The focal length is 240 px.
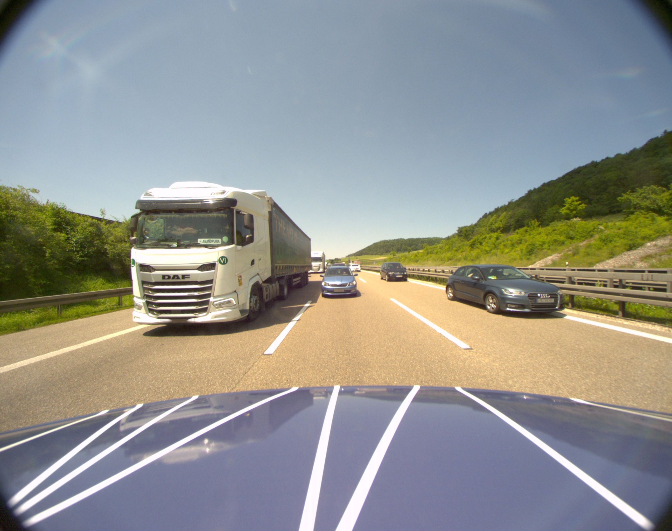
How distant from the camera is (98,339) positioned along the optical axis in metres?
5.65

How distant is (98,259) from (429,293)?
59.3 feet

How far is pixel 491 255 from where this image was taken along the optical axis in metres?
50.0

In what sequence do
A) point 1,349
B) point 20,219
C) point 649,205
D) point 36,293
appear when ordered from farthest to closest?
point 649,205 → point 36,293 → point 20,219 → point 1,349

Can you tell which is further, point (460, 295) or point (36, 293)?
point (36, 293)

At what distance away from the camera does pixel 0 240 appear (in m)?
8.73

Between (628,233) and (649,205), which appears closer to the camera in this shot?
(628,233)

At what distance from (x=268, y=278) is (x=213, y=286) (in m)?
2.93

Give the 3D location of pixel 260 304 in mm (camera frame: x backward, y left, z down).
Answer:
(-7183, 2331, 1099)

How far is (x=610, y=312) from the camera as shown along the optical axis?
677cm

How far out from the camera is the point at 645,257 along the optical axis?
2415 cm

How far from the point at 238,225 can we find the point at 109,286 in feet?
37.8

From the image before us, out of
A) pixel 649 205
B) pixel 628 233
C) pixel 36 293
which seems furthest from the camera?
pixel 649 205

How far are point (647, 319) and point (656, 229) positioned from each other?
36.6m

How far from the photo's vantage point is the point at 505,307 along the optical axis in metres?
6.42

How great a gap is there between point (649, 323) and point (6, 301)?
65.5 feet

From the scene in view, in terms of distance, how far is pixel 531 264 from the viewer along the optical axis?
36.6 m

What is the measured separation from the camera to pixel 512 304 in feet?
20.8

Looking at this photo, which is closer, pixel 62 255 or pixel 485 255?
pixel 62 255

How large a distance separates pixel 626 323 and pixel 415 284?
11.6 metres

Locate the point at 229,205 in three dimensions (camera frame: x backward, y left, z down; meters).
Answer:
(-5.50, 2.51, -1.45)

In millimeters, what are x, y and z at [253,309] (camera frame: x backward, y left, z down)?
(-6589, 2327, 1152)

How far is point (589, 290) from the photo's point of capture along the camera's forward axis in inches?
319
